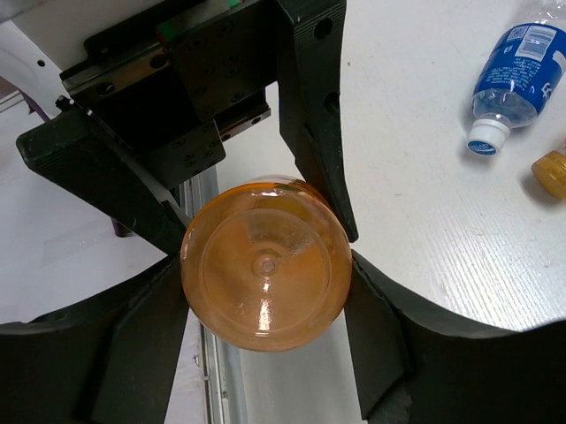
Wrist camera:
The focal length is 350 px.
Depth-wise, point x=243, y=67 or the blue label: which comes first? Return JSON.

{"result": "point x=243, y=67"}

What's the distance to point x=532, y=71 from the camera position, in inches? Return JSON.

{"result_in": 11.5}

